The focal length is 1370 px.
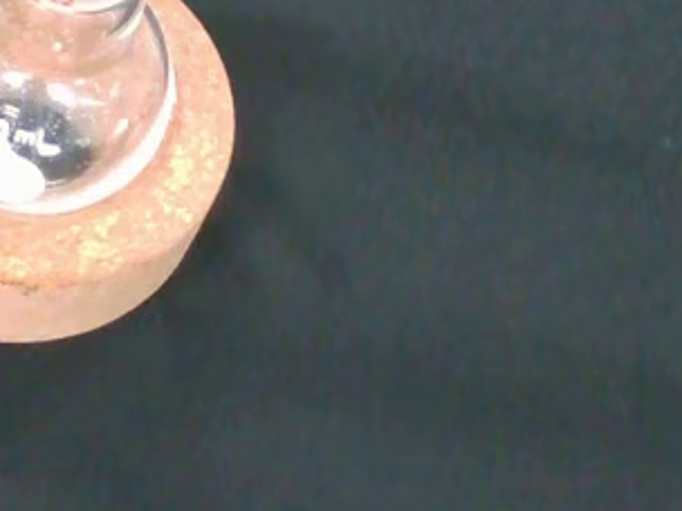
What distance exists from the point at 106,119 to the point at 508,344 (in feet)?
0.35

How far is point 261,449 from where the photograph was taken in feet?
0.91

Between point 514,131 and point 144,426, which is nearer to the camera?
point 144,426

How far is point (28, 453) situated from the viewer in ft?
0.85

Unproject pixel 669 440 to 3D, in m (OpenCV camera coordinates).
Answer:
(0.074, 0.042, 0.312)

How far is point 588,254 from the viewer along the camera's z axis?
12.81 inches

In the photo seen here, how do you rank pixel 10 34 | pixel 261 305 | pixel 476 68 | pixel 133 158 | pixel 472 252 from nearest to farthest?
pixel 10 34
pixel 133 158
pixel 261 305
pixel 472 252
pixel 476 68

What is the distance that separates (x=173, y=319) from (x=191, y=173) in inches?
1.38

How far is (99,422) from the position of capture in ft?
0.88

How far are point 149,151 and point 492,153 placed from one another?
101 mm

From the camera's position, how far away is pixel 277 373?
0.935 feet

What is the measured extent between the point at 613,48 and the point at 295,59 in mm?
90

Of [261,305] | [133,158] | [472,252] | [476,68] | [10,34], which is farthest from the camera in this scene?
[476,68]

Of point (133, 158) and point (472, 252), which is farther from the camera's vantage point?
point (472, 252)

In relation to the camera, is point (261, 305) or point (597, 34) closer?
point (261, 305)

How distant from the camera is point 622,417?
310mm

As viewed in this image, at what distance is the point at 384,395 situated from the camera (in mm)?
291

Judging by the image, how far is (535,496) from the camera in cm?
29.4

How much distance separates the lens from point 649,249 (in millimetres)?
332

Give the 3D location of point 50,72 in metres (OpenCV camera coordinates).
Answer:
(-0.051, -0.032, 0.239)

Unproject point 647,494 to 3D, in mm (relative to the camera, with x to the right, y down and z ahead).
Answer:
(67, 52, 304)

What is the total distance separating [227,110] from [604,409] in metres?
0.11

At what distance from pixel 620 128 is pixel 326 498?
129 millimetres
